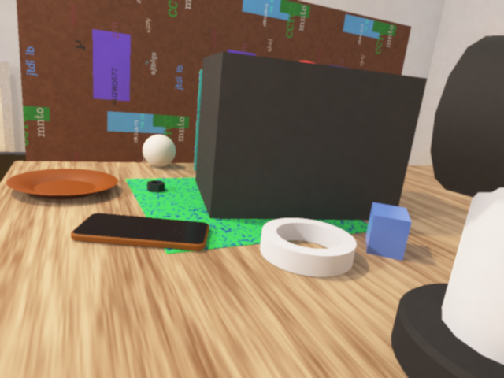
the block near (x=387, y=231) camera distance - 44.3 centimetres.
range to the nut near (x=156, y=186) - 59.6 centimetres.
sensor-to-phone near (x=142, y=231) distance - 42.5 centimetres.
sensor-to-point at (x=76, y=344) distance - 25.5 centimetres.
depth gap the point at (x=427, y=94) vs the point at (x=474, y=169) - 396.4 centimetres.
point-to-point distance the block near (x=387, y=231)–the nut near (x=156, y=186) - 35.8 centimetres.
